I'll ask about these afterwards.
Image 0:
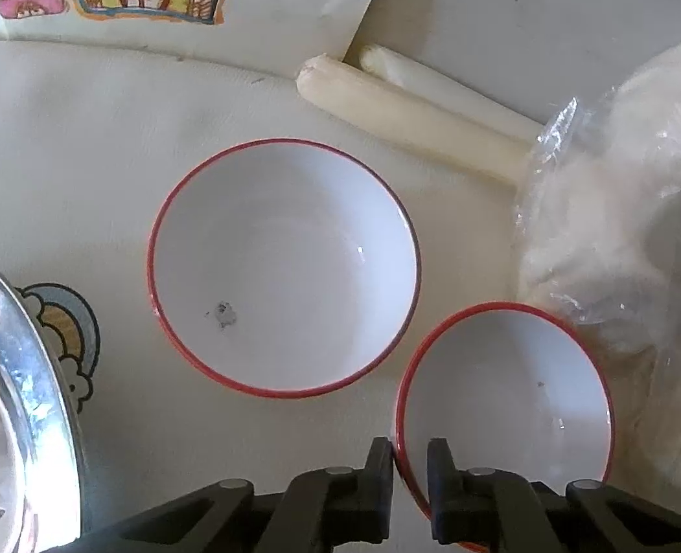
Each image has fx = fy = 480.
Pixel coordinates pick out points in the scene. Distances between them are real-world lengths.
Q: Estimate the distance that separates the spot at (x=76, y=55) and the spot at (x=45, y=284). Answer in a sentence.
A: The 3D distance between the spot at (x=76, y=55) and the spot at (x=45, y=284) comes to 11.9 centimeters.
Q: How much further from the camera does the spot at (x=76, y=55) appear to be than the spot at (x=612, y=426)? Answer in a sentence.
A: From the camera, the spot at (x=76, y=55) is more distant than the spot at (x=612, y=426) by 5.5 centimeters.
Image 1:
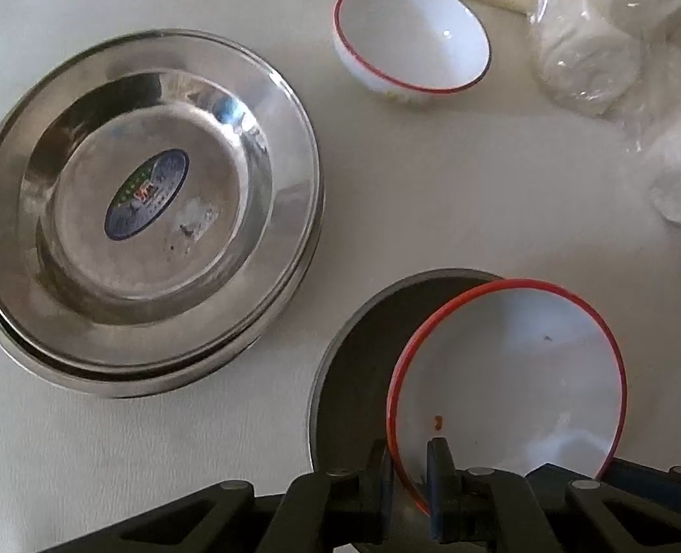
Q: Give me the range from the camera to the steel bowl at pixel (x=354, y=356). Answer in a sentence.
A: The camera sees the steel bowl at pixel (x=354, y=356) at a depth of 16.6 centimeters.
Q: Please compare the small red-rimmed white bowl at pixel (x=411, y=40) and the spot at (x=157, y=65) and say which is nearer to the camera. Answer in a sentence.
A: Of the small red-rimmed white bowl at pixel (x=411, y=40) and the spot at (x=157, y=65), the lower depth value goes to the spot at (x=157, y=65).
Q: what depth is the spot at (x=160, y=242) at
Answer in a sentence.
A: The spot at (x=160, y=242) sits 20.6 centimeters from the camera.
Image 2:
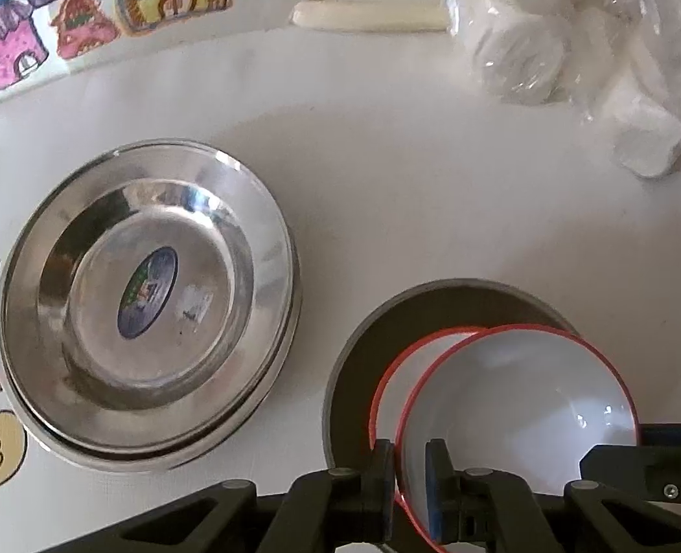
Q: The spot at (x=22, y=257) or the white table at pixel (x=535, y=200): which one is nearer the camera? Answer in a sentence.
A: Of the white table at pixel (x=535, y=200) and the spot at (x=22, y=257), the one nearer the lens is the spot at (x=22, y=257).
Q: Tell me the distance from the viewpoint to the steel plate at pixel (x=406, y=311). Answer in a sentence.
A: The distance between the lens and the steel plate at pixel (x=406, y=311) is 19.4 centimeters.
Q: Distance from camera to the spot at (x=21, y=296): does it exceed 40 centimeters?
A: Nope
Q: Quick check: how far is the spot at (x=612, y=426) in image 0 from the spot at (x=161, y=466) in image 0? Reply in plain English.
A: Straight-line distance, the spot at (x=612, y=426) in image 0 to the spot at (x=161, y=466) in image 0: 16.2 centimeters.
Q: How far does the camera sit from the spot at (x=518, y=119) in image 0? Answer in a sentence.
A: The image puts the spot at (x=518, y=119) in image 0 at a depth of 21.0 centimeters.
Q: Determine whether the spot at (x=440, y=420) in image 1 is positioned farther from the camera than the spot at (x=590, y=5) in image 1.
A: Nope
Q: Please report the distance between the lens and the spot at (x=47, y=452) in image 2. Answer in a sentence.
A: From the lens, the spot at (x=47, y=452) in image 2 is about 21.0 centimeters away.
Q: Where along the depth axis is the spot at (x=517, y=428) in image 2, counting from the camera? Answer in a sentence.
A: The spot at (x=517, y=428) in image 2 sits 15.8 centimeters from the camera.
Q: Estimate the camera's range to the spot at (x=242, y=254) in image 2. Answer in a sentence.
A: The distance between the lens and the spot at (x=242, y=254) in image 2 is 23.8 centimeters.
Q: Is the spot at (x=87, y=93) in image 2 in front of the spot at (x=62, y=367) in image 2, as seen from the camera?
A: Nope
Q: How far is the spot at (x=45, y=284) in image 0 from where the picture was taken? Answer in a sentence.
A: Along the camera's viewing axis, the spot at (x=45, y=284) in image 0 is 16.6 centimeters out.
